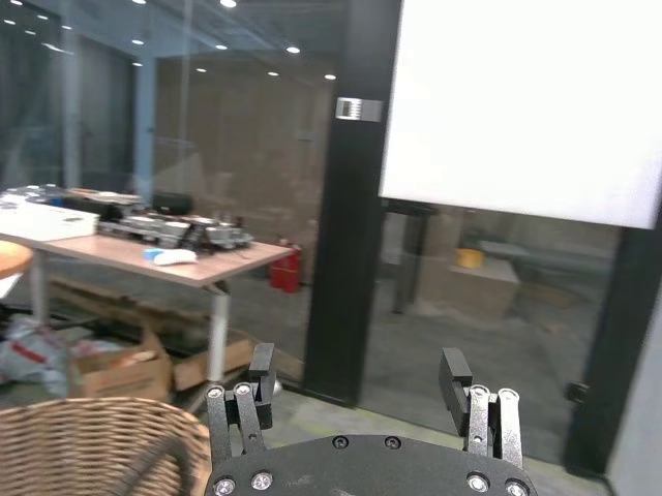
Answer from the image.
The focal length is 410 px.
The spot at pixel [423, 76] or the spot at pixel [193, 73], which one's closer? The spot at pixel [423, 76] is closer to the camera.
Please tell me the depth of the spot at pixel [97, 144] as seen from the camera. I need it in meters. I'd say 2.39 metres.
Along the viewing direction, how far away is the spot at pixel [392, 36]? I need it in meters. About 1.62 metres from the camera.
please estimate depth for the spot at pixel [186, 112]
I need it in meters. I'd say 2.08 metres.
Is it the spot at pixel [110, 21] or the spot at pixel [615, 165] that's farther from the camera? The spot at pixel [110, 21] sits farther back.
